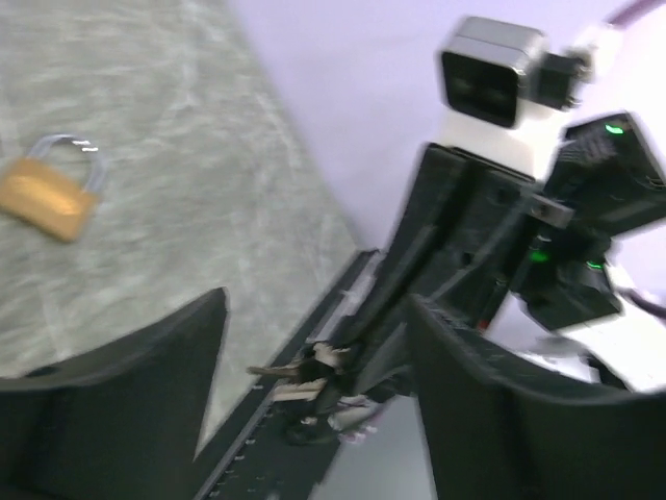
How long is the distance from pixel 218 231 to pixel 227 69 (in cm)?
26.6

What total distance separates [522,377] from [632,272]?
0.720 metres

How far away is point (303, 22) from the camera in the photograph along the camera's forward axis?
647 millimetres

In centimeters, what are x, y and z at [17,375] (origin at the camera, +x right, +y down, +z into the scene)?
(-23.9, 9.3, 30.6)

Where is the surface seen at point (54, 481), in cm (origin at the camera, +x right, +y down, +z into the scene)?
(-4.2, 3.5, 6.2)

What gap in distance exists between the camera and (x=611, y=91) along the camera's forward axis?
1.754ft

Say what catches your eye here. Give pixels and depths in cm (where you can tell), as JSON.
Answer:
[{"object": "brass padlock", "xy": [47, 193], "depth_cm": 34.2}, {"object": "key", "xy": [293, 368]}]

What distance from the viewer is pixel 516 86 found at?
0.174m

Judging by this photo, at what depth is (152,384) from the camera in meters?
0.087

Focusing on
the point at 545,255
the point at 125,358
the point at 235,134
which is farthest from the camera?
the point at 235,134

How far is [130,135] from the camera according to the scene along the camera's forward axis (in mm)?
440

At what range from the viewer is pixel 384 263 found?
202 mm

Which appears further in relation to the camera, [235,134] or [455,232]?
[235,134]

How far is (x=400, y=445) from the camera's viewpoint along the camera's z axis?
671 mm

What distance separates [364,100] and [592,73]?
52.1 cm

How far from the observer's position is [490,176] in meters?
0.189

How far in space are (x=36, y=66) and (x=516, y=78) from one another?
42.8cm

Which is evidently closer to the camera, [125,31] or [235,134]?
[125,31]
